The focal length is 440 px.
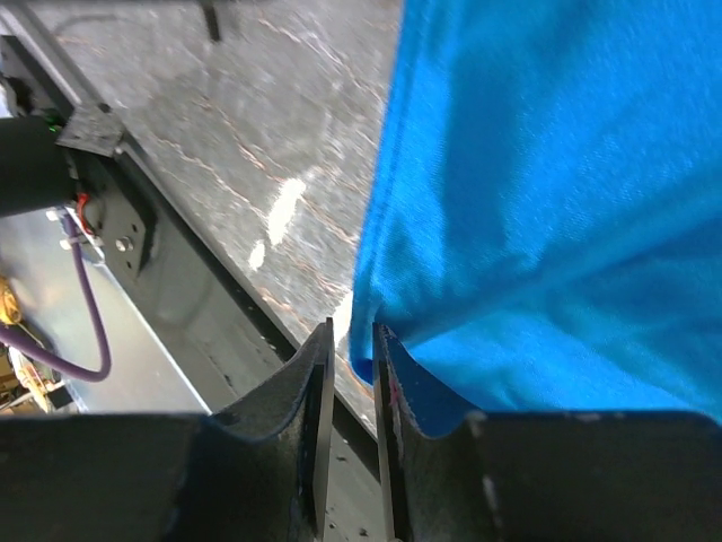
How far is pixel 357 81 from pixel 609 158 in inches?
3.36

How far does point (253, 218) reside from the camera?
0.220 meters

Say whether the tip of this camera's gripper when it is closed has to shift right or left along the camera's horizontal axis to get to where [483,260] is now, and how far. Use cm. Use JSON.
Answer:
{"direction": "right", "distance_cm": 4.4}

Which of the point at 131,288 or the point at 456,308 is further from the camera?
the point at 131,288

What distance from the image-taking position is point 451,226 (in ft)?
0.500

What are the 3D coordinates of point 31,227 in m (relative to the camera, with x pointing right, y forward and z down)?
(-0.360, 0.479, -0.049)

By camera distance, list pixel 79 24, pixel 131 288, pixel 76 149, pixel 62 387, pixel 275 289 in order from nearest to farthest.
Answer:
1. pixel 275 289
2. pixel 79 24
3. pixel 76 149
4. pixel 131 288
5. pixel 62 387

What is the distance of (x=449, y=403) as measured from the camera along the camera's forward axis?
0.081 m

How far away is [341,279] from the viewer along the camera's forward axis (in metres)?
0.195

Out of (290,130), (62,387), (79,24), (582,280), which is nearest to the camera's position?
(582,280)

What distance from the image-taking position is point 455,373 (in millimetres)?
169

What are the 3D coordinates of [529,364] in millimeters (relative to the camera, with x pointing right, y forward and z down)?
(61, 156, 33)

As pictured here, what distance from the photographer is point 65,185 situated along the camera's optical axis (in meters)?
0.300

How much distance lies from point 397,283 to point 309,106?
0.253ft

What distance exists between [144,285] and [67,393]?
1.487 ft

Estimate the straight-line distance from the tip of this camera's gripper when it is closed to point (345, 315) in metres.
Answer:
0.053

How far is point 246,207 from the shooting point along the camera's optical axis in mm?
220

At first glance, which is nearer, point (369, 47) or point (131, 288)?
point (369, 47)

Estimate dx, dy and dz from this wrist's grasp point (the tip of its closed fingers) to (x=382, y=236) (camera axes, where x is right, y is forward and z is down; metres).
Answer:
(0.011, 0.016, -0.034)

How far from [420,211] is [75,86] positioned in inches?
10.87

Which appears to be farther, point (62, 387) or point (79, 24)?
point (62, 387)

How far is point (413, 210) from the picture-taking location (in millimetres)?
159

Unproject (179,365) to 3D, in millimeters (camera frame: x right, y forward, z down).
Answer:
(-138, 338, 72)

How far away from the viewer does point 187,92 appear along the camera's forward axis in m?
0.218

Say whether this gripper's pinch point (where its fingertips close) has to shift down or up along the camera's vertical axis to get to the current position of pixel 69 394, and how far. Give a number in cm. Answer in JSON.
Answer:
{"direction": "down", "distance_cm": 16.1}

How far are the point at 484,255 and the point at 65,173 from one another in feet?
0.953

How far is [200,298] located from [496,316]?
0.648 feet
